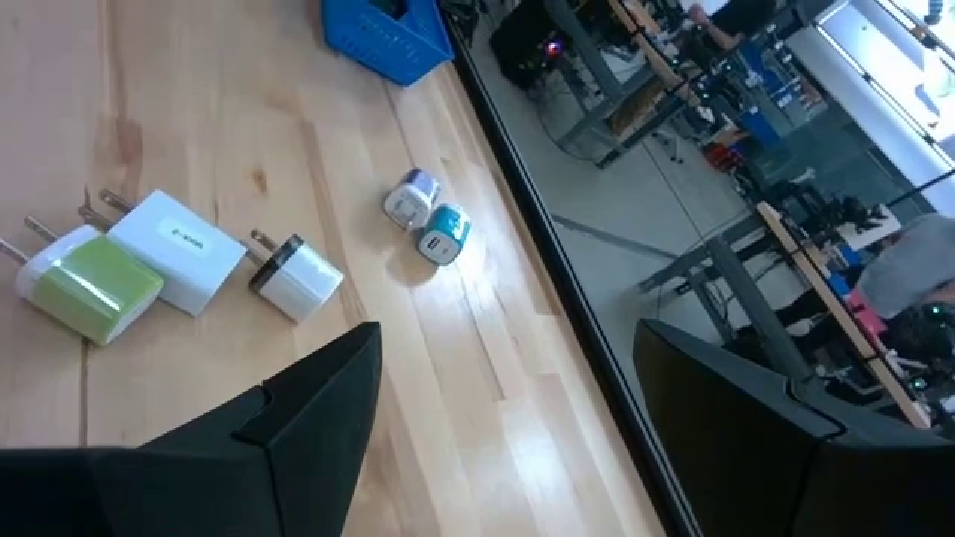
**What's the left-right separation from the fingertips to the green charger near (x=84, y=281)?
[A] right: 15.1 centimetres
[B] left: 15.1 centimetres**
[B] left: 15.1 centimetres

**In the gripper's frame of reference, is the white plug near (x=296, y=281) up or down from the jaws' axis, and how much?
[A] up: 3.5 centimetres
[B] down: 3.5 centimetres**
[B] down: 3.5 centimetres

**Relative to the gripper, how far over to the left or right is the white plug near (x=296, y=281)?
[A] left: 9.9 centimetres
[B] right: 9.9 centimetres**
[A] left: 9.9 centimetres

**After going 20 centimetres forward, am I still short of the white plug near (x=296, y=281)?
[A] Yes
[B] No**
[B] No

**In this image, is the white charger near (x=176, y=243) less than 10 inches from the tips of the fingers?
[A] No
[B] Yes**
[B] Yes

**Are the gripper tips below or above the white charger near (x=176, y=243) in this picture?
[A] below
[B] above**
[A] below

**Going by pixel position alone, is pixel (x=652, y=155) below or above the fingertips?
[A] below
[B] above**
[B] above

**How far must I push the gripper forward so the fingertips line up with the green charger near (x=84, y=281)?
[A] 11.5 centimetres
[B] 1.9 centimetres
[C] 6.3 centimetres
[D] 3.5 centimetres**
[C] 6.3 centimetres

